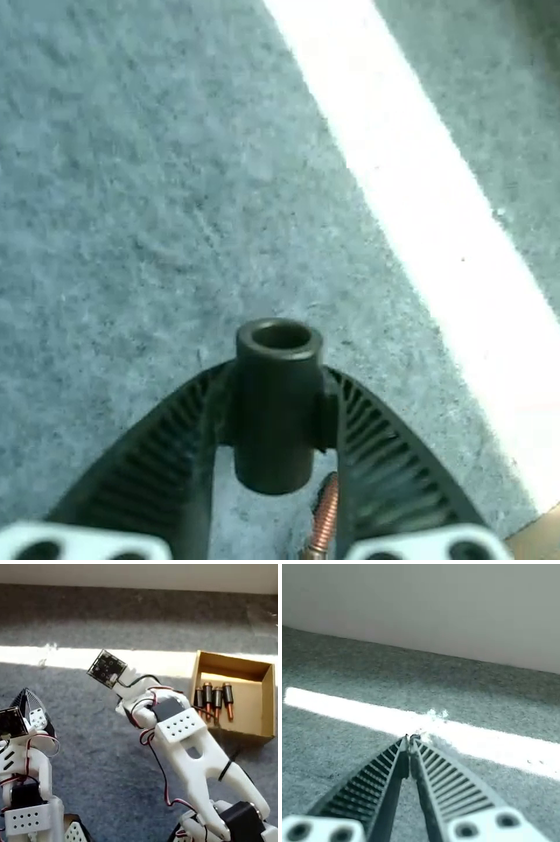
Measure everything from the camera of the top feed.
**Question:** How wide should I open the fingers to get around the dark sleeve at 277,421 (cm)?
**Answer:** Roughly 2.1 cm.

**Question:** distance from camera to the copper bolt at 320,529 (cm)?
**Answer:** Roughly 19.8 cm.

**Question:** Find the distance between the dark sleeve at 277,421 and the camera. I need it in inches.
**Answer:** Roughly 4.6 in.

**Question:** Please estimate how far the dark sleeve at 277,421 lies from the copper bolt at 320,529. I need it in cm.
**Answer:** Roughly 10.3 cm.

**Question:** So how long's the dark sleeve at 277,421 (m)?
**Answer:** Roughly 0.041 m.

